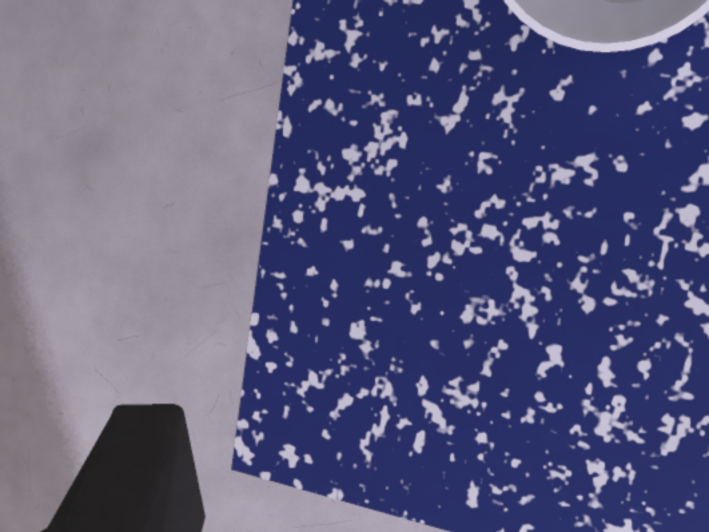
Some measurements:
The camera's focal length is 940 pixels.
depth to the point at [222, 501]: 447 millimeters
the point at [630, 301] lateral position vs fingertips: 73 millimeters right
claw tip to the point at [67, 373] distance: 391 millimeters
